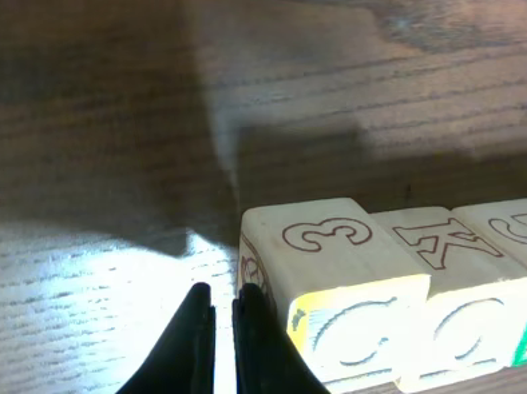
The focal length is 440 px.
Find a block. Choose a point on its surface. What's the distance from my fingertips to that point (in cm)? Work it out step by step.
Where the fingertips would meet: at (216, 307), depth ~ 9.5 cm
Block: at (344, 282), depth ~ 8.1 cm
Ahead = object depth - fingertip depth = 8.1 - 9.5 = -1.4 cm
Right of the fingertips ~ 2.4 cm
Down from the fingertips ~ -1.0 cm
Distance = sqrt(ahead**2 + right**2 + down**2) = sqrt((-1.4)**2 + 2.4**2 + (-1.0)**2) = 3.0 cm
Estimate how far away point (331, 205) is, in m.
0.10
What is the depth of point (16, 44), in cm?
7.7
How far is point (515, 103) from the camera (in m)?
0.11
